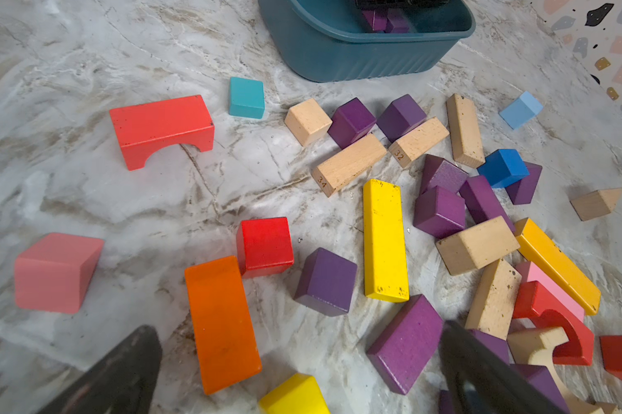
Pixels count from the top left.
how far away is the orange bar near (x=221, y=322) from the camera in this shot
(Unit: centimeters)
14.7 centimeters
Give an estimate of the overall length of the purple bar near (x=406, y=342). (Unit: centimeters)
5.8 centimeters
From the camera, how far is the purple bar near (x=406, y=342), in centimeters?
18.7 centimeters
